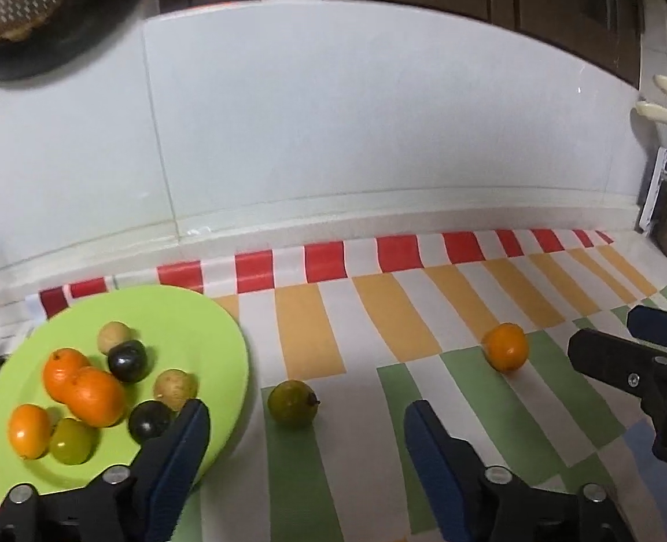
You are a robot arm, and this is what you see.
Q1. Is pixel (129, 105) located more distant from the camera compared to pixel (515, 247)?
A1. No

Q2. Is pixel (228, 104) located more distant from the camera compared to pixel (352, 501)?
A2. Yes

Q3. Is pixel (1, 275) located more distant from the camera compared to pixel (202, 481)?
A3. Yes

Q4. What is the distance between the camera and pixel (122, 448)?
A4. 6.4 inches

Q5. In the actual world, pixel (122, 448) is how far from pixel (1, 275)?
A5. 10.5 inches

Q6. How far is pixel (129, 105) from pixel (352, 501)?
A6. 12.6 inches

